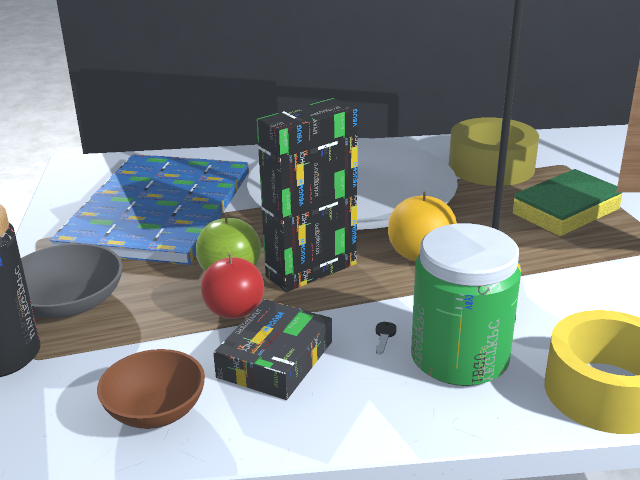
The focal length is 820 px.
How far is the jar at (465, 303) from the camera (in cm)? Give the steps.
Actual span ~ 13.7 cm
Edge pixels: (461, 385), (470, 224)
Span in the image = sqrt((470 - 461)**2 + (385 - 224)**2) = 161 px
Depth = focal length * actual span / span in the image = 820 * 13.7 / 161 = 69.8 cm
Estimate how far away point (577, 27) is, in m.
1.39
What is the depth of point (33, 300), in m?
0.82
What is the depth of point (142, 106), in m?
1.39
